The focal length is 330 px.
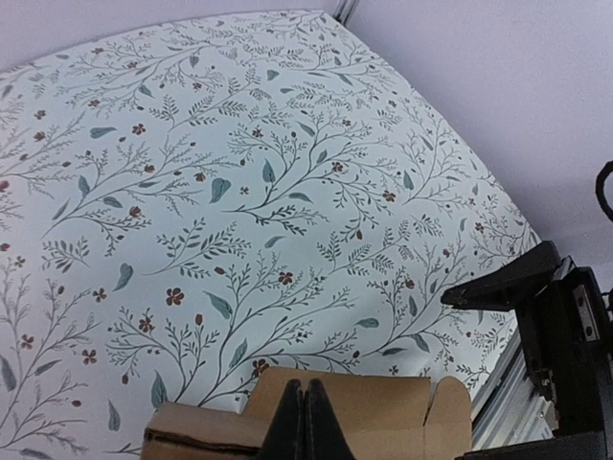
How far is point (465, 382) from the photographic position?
1.016ft

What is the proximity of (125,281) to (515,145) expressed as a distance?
64.3cm

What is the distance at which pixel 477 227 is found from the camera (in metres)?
0.437

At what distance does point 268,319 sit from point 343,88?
37.8 cm

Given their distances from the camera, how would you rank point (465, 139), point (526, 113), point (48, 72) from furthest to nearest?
point (465, 139) → point (526, 113) → point (48, 72)

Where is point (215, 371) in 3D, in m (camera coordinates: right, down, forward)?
(-0.072, 0.121, 0.246)

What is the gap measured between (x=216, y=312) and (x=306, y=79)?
1.219ft

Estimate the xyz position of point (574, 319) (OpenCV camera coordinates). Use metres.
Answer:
(0.172, 0.060, 0.152)

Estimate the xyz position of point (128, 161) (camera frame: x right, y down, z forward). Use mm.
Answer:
(-186, -68, 310)

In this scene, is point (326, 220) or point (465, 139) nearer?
point (326, 220)

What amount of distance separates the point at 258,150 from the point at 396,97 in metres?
0.302

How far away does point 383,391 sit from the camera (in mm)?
274

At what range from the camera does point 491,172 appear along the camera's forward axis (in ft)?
1.885

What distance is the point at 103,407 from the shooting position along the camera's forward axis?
0.654 ft

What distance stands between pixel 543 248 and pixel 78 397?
0.354 m

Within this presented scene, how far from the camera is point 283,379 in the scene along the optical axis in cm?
25.1

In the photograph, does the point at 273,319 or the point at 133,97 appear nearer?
the point at 273,319

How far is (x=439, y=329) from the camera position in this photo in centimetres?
33.3

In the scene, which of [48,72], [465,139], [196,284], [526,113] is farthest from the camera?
[465,139]

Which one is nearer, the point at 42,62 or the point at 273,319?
the point at 273,319

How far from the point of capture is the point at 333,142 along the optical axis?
419 millimetres

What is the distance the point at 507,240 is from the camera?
1.477 ft

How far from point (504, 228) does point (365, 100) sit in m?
0.307
